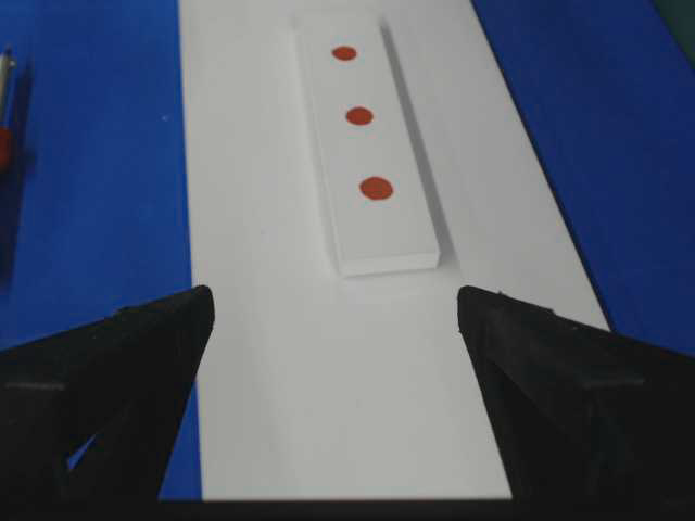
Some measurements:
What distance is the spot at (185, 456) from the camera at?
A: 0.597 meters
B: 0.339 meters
B
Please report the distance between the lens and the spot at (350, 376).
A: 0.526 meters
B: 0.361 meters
B
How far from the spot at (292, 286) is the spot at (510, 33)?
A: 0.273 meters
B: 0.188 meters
A
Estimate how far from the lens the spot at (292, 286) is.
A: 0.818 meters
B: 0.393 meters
B
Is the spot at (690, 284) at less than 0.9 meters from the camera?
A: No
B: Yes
B
